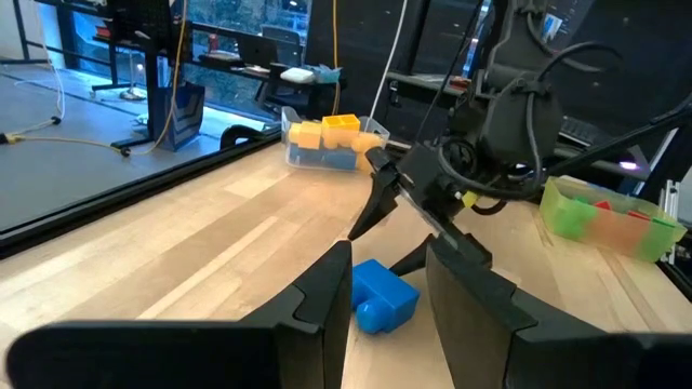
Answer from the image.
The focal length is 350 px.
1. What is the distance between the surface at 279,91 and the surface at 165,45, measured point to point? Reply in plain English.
Close to 84 centimetres.
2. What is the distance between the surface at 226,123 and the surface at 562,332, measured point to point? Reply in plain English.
Close to 367 centimetres.
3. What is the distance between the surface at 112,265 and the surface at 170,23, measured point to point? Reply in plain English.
Close to 224 centimetres.
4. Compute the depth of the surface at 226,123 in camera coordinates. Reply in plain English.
It's roughly 343 centimetres from the lens.
